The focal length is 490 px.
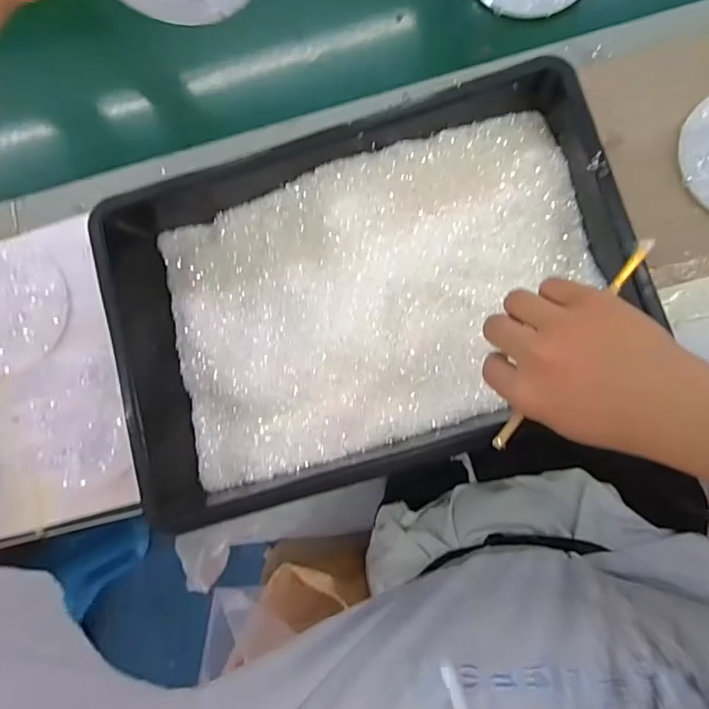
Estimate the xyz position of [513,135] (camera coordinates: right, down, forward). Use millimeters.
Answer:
(139, -193, 389)

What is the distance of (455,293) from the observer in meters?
0.419

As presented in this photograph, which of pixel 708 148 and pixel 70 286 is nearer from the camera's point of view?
pixel 708 148

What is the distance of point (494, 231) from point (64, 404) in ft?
1.451

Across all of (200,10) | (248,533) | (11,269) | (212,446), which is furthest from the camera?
(248,533)

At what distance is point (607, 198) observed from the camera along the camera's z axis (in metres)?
0.334

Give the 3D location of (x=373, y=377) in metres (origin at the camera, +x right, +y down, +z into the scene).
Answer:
(0.018, 0.016, 0.410)

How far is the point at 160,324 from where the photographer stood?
1.558 ft

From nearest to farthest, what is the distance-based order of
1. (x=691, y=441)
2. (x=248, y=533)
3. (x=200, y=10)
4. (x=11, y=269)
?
(x=691, y=441) → (x=200, y=10) → (x=11, y=269) → (x=248, y=533)

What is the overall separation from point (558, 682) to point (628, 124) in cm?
43.6

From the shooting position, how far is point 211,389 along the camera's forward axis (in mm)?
465

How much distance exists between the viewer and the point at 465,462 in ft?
1.812

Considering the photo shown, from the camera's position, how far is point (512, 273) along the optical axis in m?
0.405

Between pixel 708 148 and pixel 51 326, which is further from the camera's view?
pixel 51 326

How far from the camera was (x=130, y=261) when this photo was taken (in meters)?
0.465

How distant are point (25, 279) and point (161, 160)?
17.7cm

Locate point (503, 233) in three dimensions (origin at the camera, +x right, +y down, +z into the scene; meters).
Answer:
(0.132, -0.108, 0.403)

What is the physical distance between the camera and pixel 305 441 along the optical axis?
0.424 m

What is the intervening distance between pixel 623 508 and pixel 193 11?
0.585m

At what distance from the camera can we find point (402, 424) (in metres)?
0.411

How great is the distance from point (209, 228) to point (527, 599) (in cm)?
40.9

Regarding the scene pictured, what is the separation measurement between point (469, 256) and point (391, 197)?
0.281 ft
